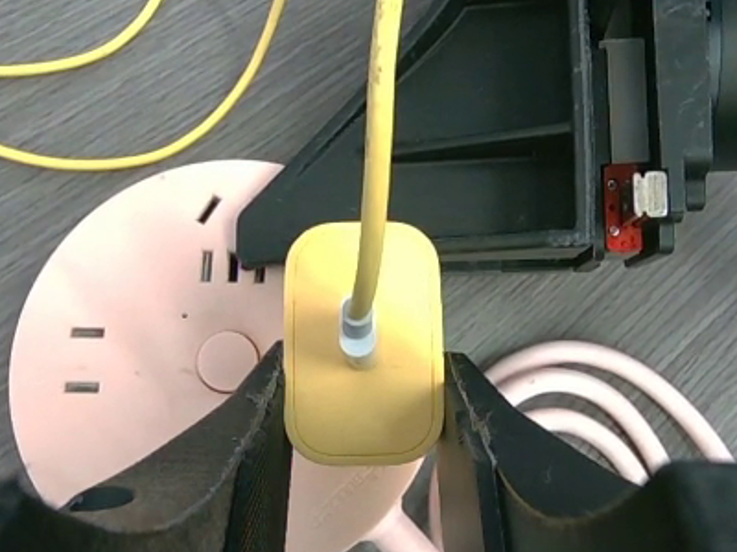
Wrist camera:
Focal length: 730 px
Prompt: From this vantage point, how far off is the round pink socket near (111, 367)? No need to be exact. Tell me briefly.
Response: The distance between the lens and the round pink socket near (111, 367) is 17 centimeters.

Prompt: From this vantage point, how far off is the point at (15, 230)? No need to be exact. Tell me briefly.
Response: The distance between the lens and the point at (15, 230) is 20 centimeters.

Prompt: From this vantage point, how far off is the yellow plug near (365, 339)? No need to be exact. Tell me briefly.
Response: The distance between the lens and the yellow plug near (365, 339) is 12 centimeters.

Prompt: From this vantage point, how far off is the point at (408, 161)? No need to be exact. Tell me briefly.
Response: The distance between the lens and the point at (408, 161) is 16 centimeters.

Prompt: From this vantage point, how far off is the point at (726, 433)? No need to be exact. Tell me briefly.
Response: The distance between the lens and the point at (726, 433) is 24 centimeters.

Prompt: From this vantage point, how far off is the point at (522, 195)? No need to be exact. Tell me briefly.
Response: The distance between the lens and the point at (522, 195) is 15 centimeters.

